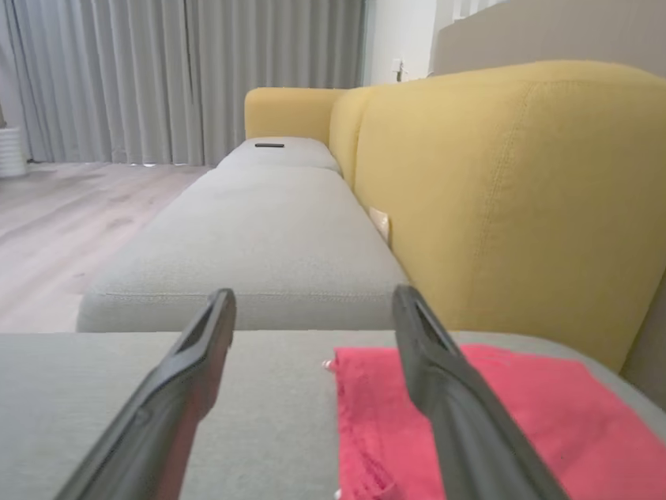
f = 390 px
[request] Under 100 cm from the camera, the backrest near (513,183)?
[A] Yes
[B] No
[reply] A
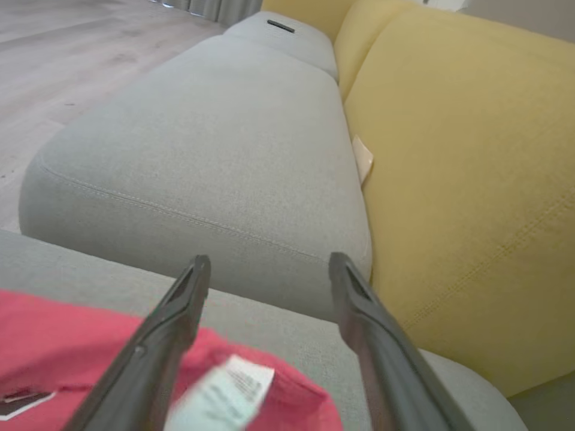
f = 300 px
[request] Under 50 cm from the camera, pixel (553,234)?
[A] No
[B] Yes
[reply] B
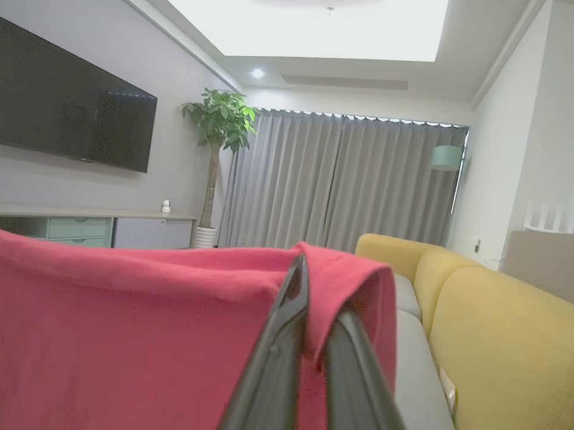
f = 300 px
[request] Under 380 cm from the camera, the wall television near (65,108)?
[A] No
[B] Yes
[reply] B
